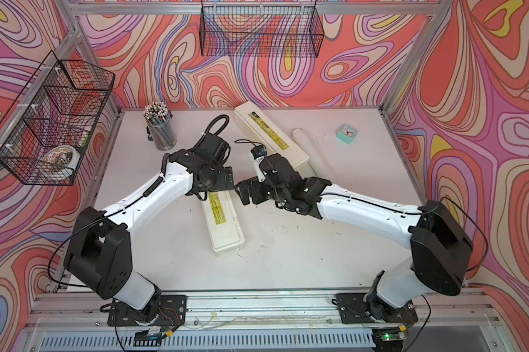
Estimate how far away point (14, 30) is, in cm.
70.6
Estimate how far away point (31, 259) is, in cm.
76.0
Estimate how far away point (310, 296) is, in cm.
78.4
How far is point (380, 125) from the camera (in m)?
1.18
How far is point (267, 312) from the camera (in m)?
0.75
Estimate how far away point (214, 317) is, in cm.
74.2
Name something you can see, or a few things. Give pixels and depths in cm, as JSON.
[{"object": "patterned bowl in basket", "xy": [67, 155], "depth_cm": 74.0}, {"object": "cup of pencils", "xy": [159, 116], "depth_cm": 95.6}, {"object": "aluminium rail at front", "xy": [51, 313], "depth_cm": 76.2}, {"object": "small teal box", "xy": [346, 133], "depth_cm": 111.2}]
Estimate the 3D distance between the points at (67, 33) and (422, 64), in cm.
123.7
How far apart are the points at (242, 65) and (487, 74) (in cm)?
74.8
